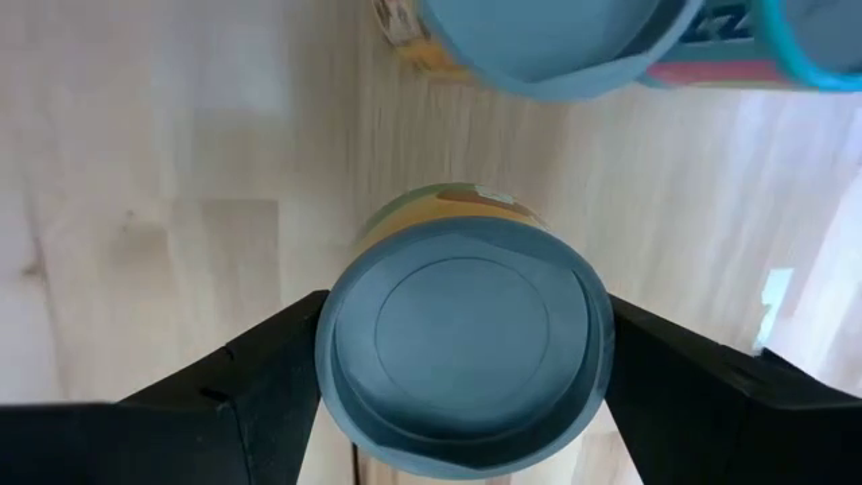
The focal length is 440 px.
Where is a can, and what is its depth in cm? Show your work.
Pixel: (465, 353)
Opposite edges: (343, 272), (592, 414)
Apparent span = sqrt((592 - 343)^2 + (414 - 272)^2) = 287 px
True span: about 6.0 cm
Depth = focal length * true span / apparent span = 440 * 6.0 / 287 = 9.2 cm
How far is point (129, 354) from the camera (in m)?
0.190
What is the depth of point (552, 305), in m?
0.092
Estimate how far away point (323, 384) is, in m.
0.089
